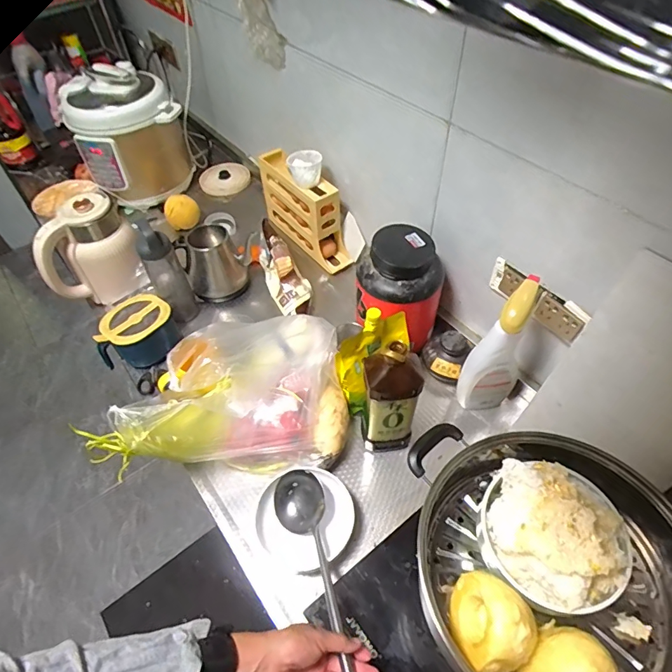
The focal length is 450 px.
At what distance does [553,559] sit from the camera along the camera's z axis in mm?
450

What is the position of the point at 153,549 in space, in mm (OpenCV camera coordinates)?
(-570, 665, 1400)

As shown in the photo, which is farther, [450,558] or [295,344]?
[295,344]

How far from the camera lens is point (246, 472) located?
77.3 cm

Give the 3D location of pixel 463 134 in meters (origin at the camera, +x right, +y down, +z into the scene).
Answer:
(0.198, -0.313, 0.698)

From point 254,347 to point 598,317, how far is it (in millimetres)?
528

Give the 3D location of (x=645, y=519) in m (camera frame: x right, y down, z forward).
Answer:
(0.402, 0.238, 0.582)

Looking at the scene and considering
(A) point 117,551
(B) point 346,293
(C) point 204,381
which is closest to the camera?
(C) point 204,381

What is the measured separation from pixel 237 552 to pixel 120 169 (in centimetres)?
94.8

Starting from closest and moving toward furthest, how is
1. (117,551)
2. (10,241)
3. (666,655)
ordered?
1. (666,655)
2. (117,551)
3. (10,241)

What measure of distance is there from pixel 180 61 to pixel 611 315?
1.363 meters

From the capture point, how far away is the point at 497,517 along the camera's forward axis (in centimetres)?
52.1

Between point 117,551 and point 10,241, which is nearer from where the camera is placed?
point 117,551

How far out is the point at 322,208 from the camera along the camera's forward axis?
978mm

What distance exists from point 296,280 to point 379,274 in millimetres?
281

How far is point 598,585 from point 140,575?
4.375 feet

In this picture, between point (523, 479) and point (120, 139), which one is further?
point (120, 139)

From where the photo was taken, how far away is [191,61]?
4.212ft

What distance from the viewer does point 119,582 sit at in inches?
53.24

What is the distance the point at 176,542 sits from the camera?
4.644ft

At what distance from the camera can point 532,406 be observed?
73.7 cm

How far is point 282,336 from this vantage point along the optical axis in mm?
809

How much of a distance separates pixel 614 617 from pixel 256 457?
528 millimetres
